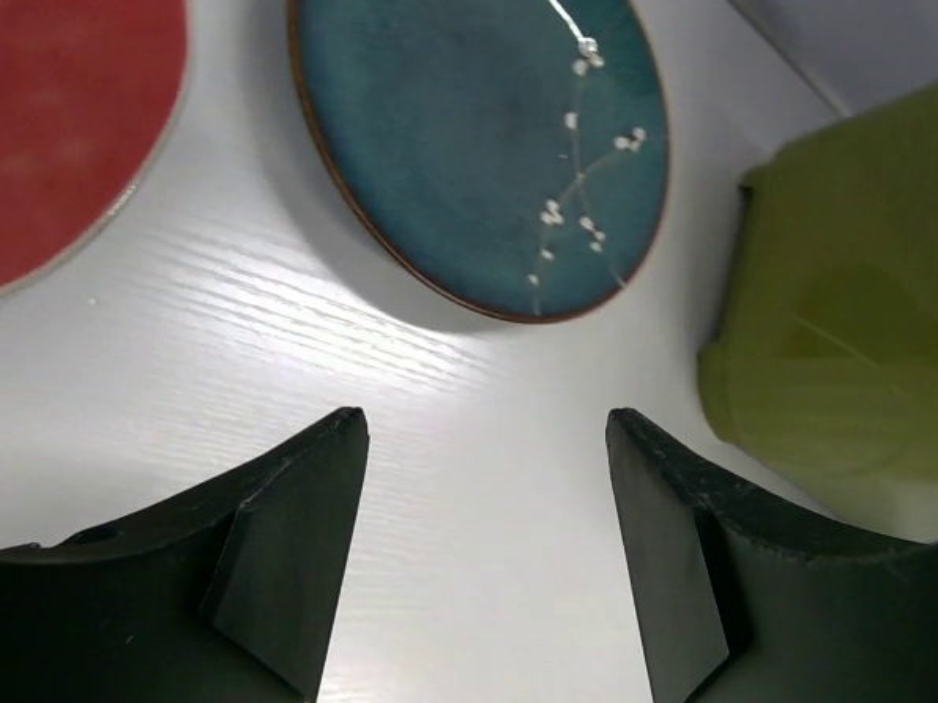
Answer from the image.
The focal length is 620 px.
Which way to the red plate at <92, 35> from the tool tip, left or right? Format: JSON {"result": "left"}
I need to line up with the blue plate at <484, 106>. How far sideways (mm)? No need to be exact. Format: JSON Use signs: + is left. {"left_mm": 5}
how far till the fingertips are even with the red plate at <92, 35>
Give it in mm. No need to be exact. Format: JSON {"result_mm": 114}
